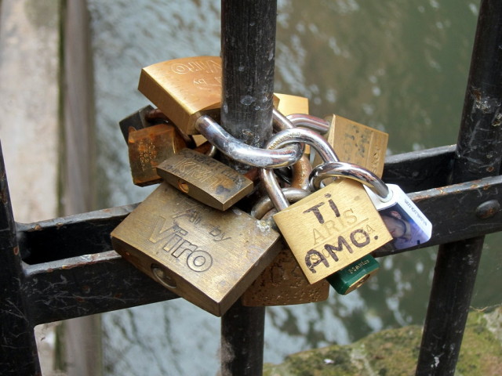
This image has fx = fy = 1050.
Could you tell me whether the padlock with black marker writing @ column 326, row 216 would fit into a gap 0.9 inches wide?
nope
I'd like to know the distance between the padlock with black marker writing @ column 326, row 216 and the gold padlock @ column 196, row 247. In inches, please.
2.1 inches
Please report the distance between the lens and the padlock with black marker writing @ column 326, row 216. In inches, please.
16.6 inches
